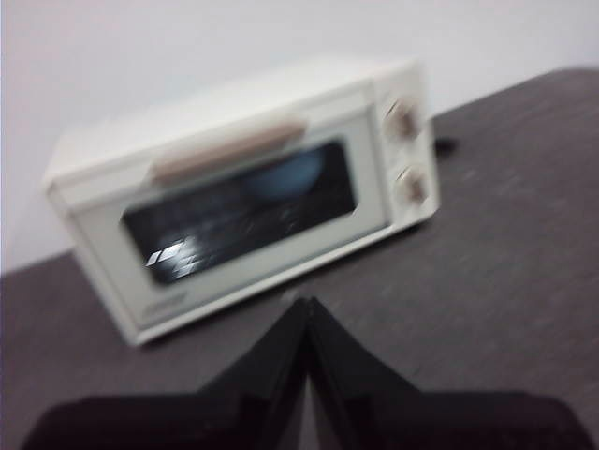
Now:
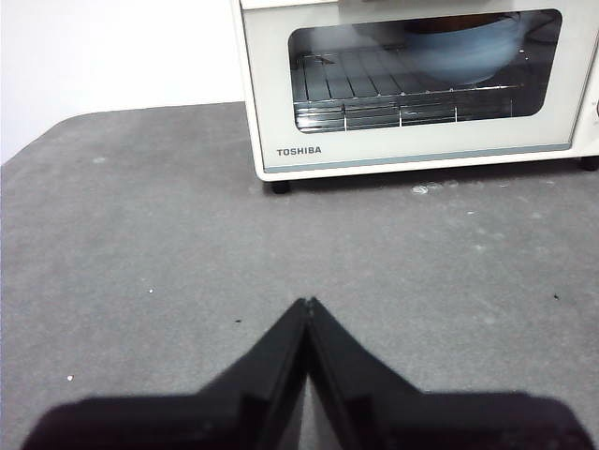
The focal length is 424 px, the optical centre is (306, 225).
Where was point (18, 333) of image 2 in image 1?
out of view
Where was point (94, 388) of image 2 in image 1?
out of view
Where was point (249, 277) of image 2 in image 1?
out of view
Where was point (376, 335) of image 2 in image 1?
out of view
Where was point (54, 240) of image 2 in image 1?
out of view
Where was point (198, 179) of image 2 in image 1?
[70, 353]
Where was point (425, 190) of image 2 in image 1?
[291, 296]
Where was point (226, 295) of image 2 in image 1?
out of view
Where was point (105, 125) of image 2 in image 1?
out of view
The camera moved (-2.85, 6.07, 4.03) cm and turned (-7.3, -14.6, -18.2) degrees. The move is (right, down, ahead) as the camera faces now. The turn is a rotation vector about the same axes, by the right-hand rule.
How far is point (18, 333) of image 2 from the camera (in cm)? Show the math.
In image 1: out of view, so can't triangulate
Estimated depth ≈ 29.8 cm
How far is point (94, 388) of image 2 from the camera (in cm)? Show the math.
In image 1: out of view, so can't triangulate
Estimated depth ≈ 25.5 cm
